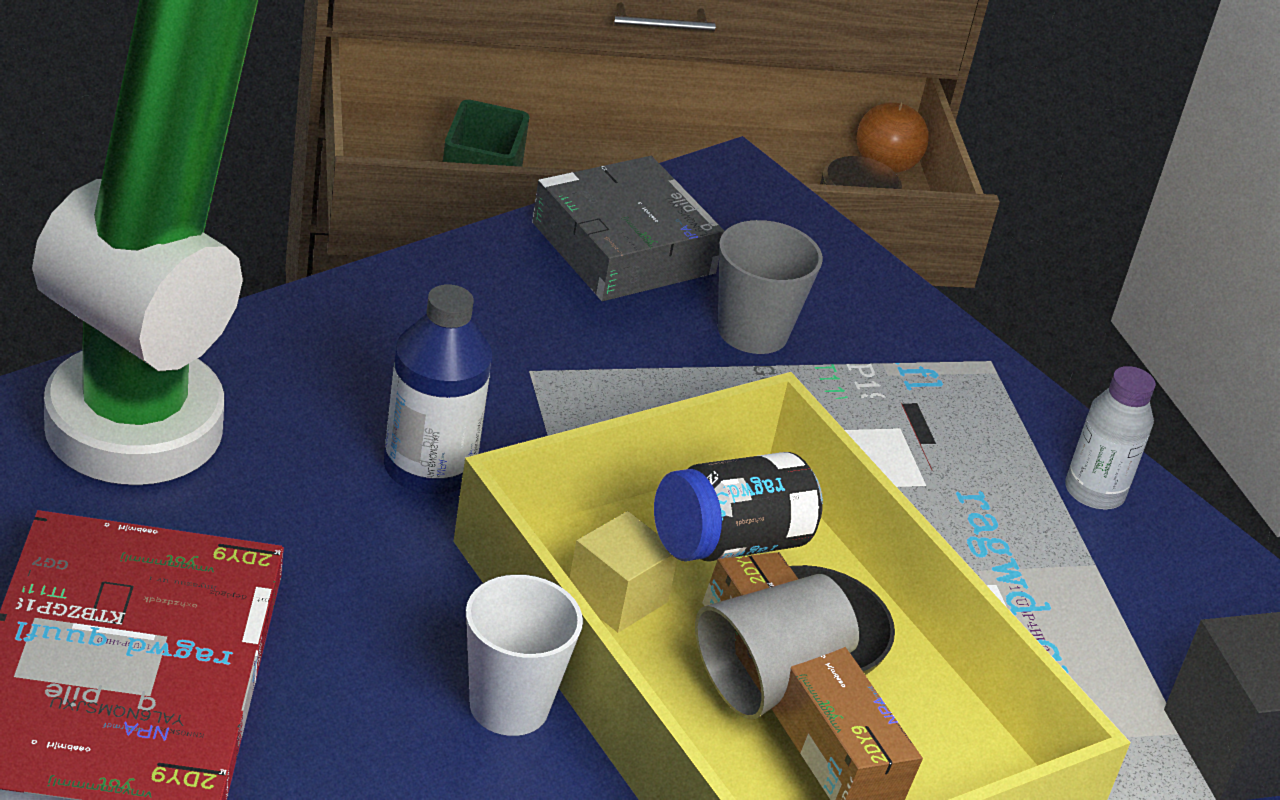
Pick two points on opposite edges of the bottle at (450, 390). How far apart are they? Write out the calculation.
Physical size: about 6.3 cm
Endpoints: (392, 383), (486, 395)
Apparent size = sqrt((486 - 392)^2 + (395 - 383)^2) = 95 px
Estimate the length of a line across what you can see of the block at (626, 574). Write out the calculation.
Physical size: about 6.7 cm
Endpoints: (593, 530), (653, 610)
Apparent size = sqrt((653 - 593)^2 + (610 - 530)^2) = 100 px
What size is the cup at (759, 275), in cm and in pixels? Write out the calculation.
Physical size: about 10.1 cm
Endpoints: (729, 344), (783, 224)
Apparent size = sqrt((783 - 729)^2 + (344 - 224)^2) = 132 px
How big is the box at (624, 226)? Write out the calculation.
Physical size: about 12.1 cm
Endpoints: (553, 244), (702, 208)
Apparent size = sqrt((702 - 553)^2 + (244 - 208)^2) = 153 px
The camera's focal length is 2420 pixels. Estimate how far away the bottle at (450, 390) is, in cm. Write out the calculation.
Distance = focal length * physical size / apparent size = 2420 * 6.3 / 95 = 160.5 cm
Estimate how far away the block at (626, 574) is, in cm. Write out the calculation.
Distance = focal length * physical size / apparent size = 2420 * 6.7 / 100 = 162.1 cm
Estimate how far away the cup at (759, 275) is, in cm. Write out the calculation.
Distance = focal length * physical size / apparent size = 2420 * 10.1 / 132 = 185.2 cm
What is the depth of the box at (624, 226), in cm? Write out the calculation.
Distance = focal length * physical size / apparent size = 2420 * 12.1 / 153 = 191.4 cm
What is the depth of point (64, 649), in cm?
146.8
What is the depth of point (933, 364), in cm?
186.8
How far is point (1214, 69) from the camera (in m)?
2.882
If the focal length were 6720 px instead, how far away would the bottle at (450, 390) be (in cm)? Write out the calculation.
Distance = focal length * physical size / apparent size = 6720 * 6.3 / 95 = 445.6 cm
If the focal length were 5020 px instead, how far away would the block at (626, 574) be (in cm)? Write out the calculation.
Distance = focal length * physical size / apparent size = 5020 * 6.7 / 100 = 336.3 cm
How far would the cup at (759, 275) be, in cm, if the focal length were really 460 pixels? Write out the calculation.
Distance = focal length * physical size / apparent size = 460 * 10.1 / 132 = 35.2 cm
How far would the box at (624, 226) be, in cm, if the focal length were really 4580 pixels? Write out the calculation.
Distance = focal length * physical size / apparent size = 4580 * 12.1 / 153 = 362.2 cm
